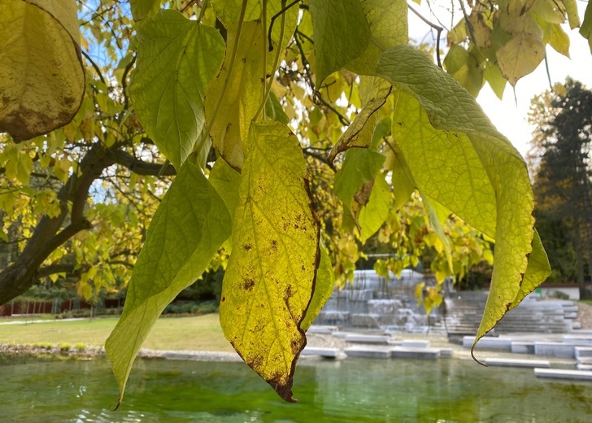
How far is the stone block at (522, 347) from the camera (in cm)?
701.6
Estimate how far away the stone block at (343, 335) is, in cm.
838.3
